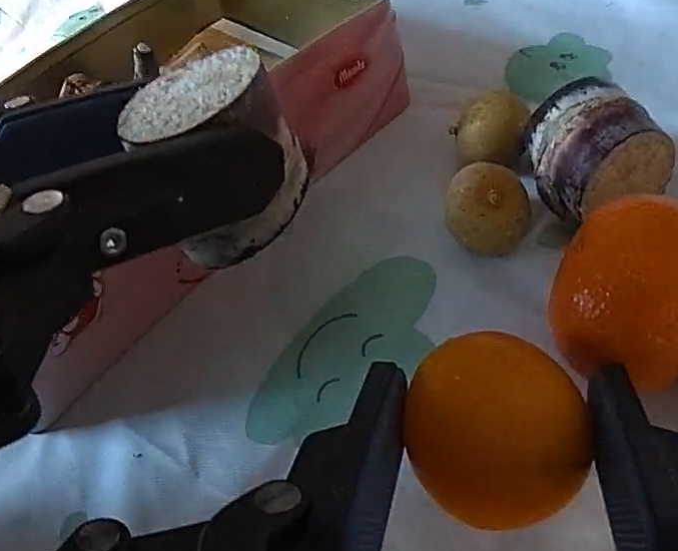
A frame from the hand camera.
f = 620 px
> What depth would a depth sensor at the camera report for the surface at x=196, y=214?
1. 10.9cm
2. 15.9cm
1
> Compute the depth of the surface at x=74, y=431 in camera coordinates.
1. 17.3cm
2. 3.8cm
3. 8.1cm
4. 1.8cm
1
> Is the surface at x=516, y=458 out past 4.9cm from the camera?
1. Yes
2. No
1
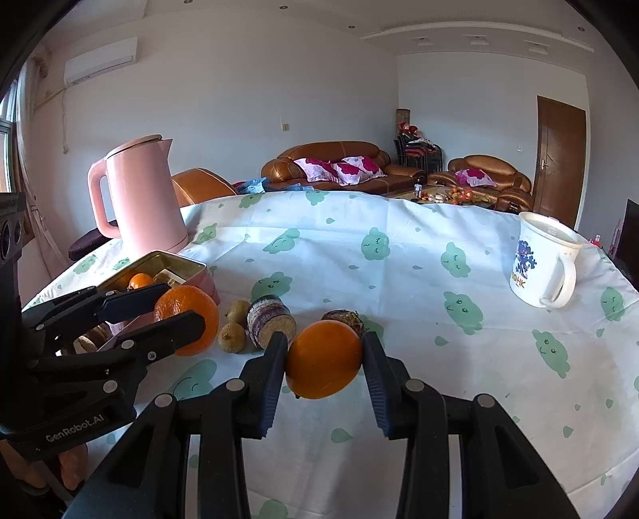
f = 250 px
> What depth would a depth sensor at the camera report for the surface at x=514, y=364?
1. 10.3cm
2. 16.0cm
2
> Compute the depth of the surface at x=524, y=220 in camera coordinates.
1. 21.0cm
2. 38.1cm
1
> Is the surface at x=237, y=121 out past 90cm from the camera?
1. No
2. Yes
2
